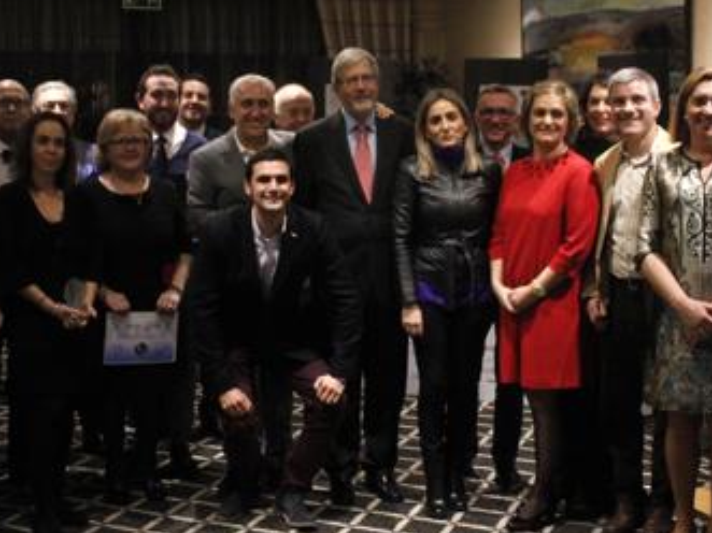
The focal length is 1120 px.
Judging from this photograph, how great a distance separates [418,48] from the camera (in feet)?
38.0

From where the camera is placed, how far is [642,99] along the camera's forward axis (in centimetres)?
352

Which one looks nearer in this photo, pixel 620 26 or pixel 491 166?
pixel 491 166

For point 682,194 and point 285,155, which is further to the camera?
point 285,155

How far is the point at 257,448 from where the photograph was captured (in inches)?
156

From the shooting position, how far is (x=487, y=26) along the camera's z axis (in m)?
10.9

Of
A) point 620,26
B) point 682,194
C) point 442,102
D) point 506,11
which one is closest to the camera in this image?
point 682,194

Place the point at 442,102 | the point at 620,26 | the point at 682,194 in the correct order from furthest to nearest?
the point at 620,26
the point at 442,102
the point at 682,194

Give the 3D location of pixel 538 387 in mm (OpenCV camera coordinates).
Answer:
(590, 391, 3614)

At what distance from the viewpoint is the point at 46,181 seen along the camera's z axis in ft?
12.3

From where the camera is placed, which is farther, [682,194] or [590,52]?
[590,52]

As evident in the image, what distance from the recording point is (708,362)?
10.4 feet

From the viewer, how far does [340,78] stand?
13.0ft

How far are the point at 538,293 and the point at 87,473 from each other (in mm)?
2029

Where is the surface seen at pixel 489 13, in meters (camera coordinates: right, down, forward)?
(1.29, -2.45, 10.79)

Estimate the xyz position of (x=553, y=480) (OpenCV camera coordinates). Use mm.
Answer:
(665, 718, 3771)

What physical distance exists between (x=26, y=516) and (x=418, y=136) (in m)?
1.92

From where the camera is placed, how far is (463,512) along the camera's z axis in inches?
155

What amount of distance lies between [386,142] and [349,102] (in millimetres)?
193

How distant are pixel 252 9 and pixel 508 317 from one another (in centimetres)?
795

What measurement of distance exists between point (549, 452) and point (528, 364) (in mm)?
323

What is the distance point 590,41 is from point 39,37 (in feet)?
16.3

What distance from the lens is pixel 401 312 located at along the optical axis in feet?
12.8
